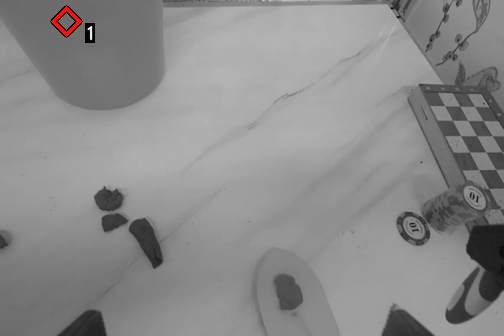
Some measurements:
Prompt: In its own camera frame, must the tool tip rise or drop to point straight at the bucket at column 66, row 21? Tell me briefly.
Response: Should be up.

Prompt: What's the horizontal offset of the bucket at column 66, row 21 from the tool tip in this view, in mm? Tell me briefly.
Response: Close to 164 mm left.

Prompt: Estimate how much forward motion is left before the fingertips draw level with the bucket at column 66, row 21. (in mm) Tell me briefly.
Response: Looks like 233 mm.

